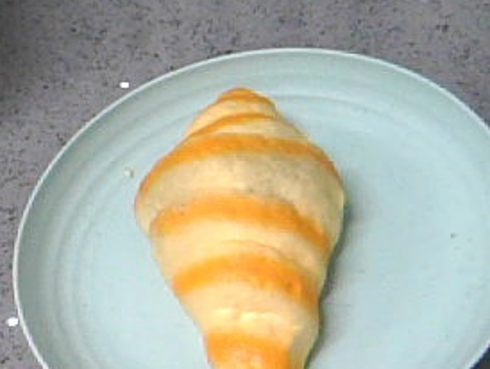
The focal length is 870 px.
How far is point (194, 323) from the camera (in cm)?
35.5
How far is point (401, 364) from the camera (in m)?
0.323
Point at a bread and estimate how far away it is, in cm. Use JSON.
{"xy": [238, 210], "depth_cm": 32.7}
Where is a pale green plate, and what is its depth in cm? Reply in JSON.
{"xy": [428, 264], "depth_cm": 34.7}
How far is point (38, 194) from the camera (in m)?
0.378
